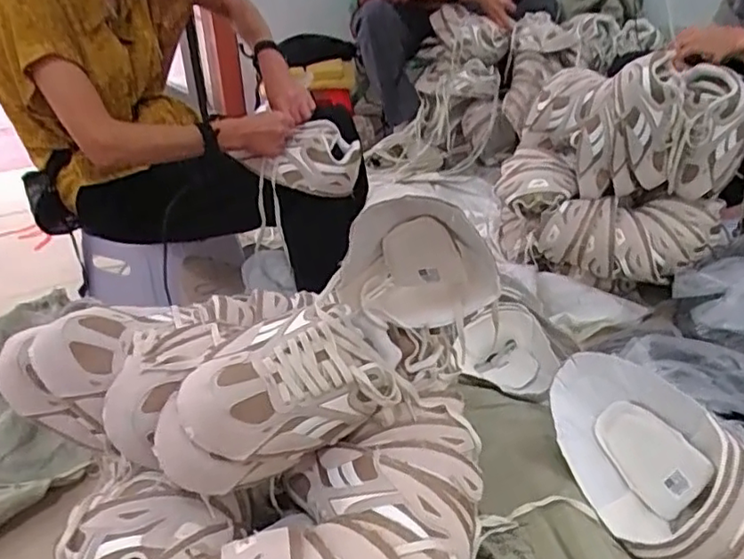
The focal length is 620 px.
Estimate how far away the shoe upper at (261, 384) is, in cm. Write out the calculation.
Edge pixels: (157, 460), (385, 331)
Physical size ≈ 27.0 cm
Apparent size = √((385 − 157)² + (460 − 331)²) = 262 px
Distance from the camera = focal length × physical size ÷ apparent size = 620 × 27.0 ÷ 262 = 63.9 cm
